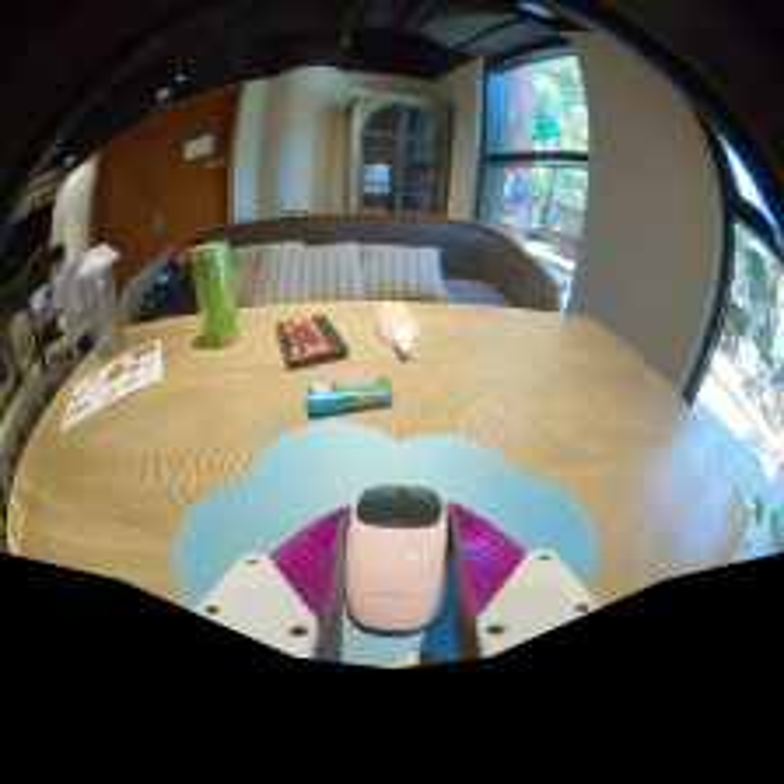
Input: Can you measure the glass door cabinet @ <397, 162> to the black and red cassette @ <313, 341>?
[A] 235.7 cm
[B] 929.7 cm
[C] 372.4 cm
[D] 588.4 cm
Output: A
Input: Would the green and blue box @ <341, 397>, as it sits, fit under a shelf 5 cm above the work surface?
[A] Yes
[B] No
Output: A
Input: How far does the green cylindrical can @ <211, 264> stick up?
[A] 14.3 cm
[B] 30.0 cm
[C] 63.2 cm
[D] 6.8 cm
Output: A
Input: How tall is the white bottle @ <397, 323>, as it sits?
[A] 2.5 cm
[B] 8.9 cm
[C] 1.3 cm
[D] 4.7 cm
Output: A
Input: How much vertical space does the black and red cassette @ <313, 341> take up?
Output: 1.7 cm.
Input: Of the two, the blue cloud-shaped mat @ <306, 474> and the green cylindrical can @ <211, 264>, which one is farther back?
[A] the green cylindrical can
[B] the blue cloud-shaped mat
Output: A
